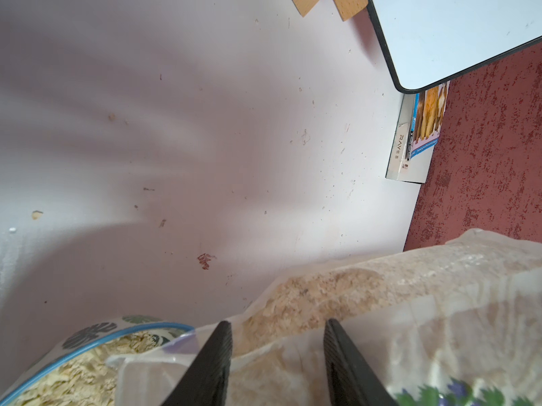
How far away from the viewer does the point at (506, 35) sit?
19.5 centimetres
How far away from the viewer does the point at (312, 385) sit?
8.6 centimetres
How far away from the viewer does the point at (438, 266) sit?
10.9 centimetres
How far away from the viewer does the point at (519, 112) sit?
49.5 centimetres
How far away from the viewer does the point at (461, 190) sit?
56.0 centimetres
